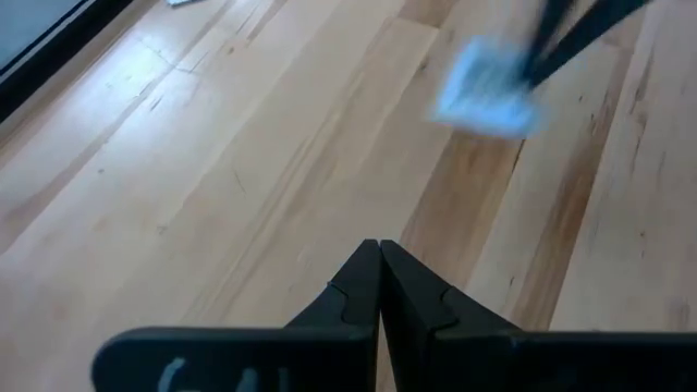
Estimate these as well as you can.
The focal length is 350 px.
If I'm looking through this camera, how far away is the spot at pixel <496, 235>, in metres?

approx. 0.201 metres

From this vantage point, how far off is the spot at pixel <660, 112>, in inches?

approx. 8.8 inches

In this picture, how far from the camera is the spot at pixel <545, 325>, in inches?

approx. 7.0 inches

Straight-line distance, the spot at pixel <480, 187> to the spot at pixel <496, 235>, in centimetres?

approx. 3.1 centimetres

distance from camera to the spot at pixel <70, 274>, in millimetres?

approx. 215 millimetres

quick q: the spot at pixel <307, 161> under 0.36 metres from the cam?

yes

